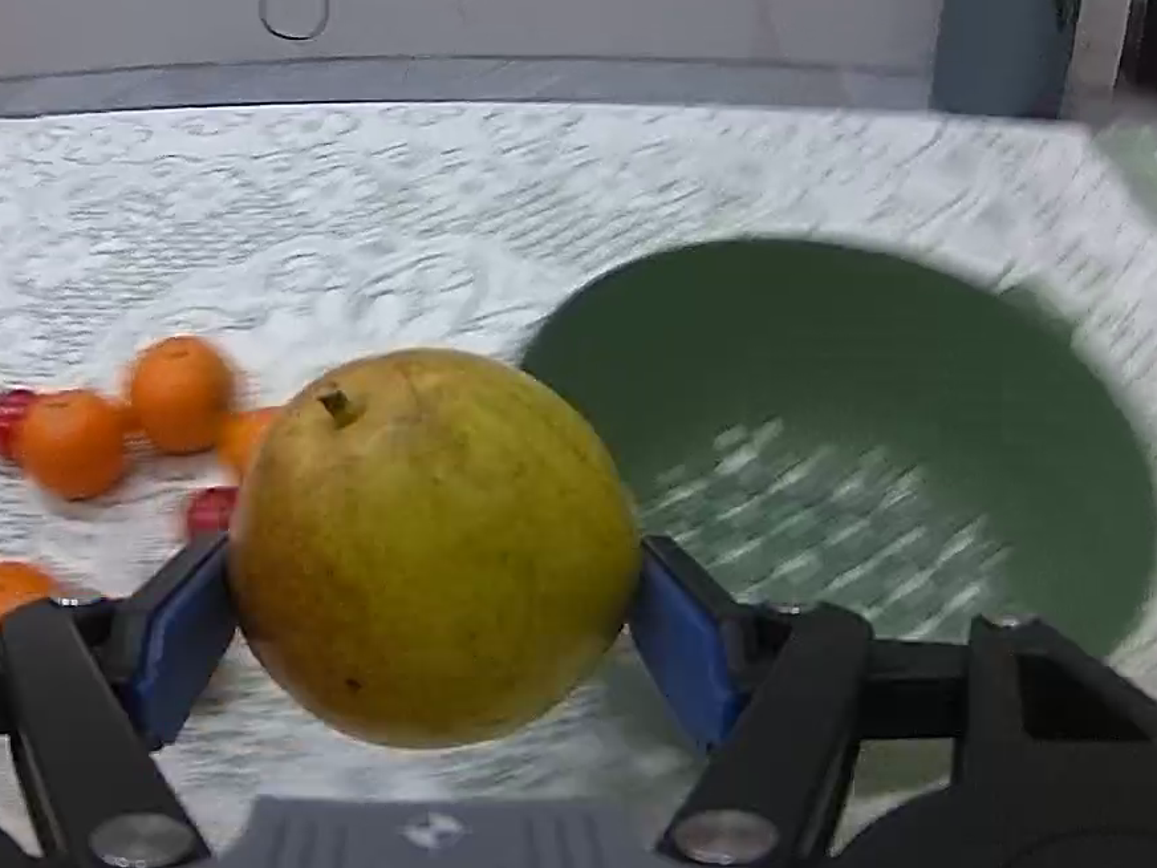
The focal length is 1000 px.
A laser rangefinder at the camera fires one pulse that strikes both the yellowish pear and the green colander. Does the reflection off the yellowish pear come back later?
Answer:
no
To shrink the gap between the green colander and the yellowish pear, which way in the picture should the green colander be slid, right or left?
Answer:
left
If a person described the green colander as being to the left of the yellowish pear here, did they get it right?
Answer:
no
